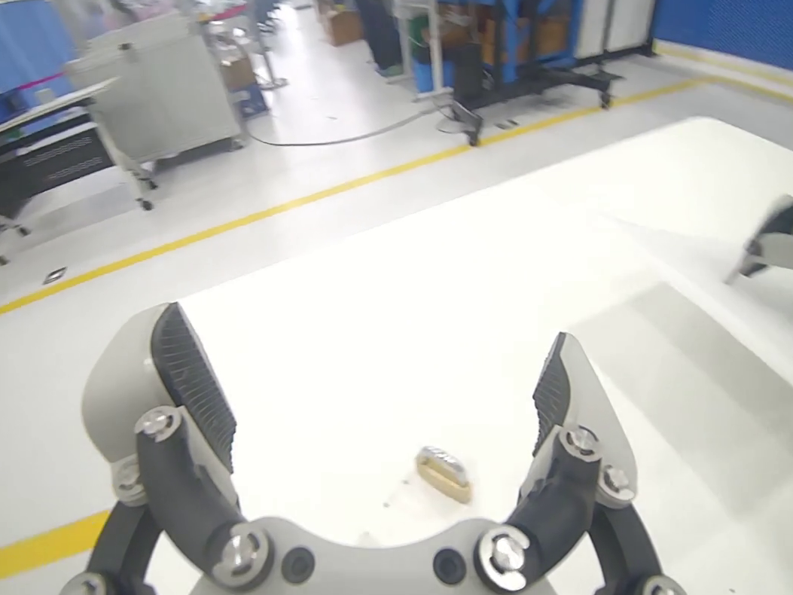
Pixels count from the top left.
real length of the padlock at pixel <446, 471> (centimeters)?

5.1

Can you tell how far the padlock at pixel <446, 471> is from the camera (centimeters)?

26.1

